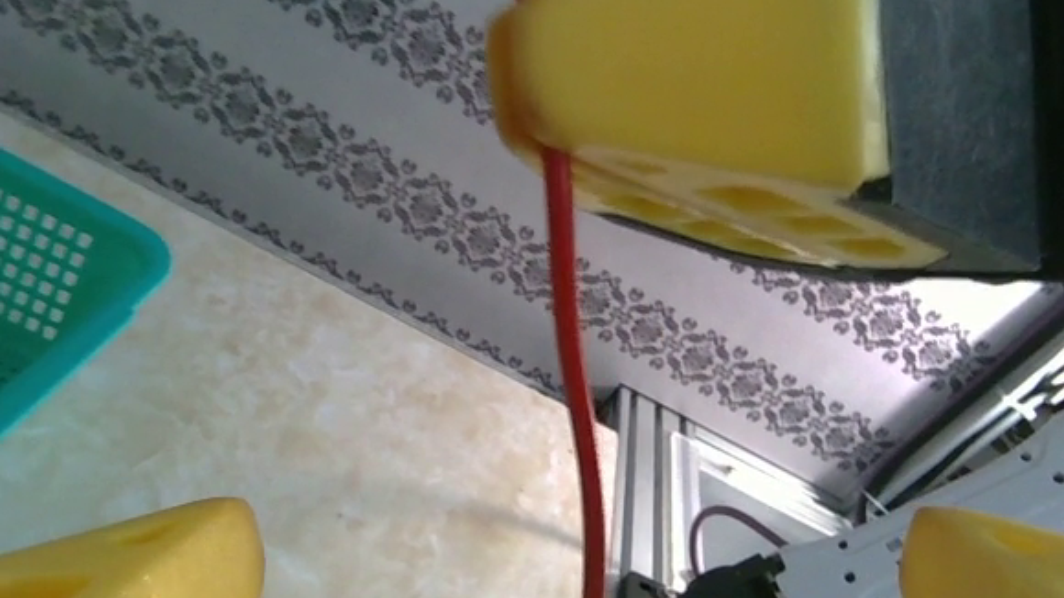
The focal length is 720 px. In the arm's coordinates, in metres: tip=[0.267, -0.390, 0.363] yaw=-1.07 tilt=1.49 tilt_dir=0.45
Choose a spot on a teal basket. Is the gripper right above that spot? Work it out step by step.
Teal basket: at (79, 263)
Where the gripper would land: below the picture
Offset right in the picture ≈ -0.186 m
Offset up in the picture ≈ 0.296 m
Picture right, in the arm's axes = (cos(yaw), sin(yaw)) = (cos(-1.07), sin(-1.07)) = (0.480, -0.877)
Picture up, in the arm's axes = (-sin(yaw), cos(yaw)) = (0.877, 0.480)
Move = offset right × picture right + offset up × picture up = -0.186 × (0.480, -0.877) + 0.296 × (0.877, 0.480) = (0.170, 0.305) m
New position = tip + move = (0.267, -0.390) + (0.170, 0.305) = (0.437, -0.085) m
Length of the move = √(0.170² + 0.305²) = 0.349 m
Lined up (within 0.02 m)? 0.349 ≥ 0.02, so no
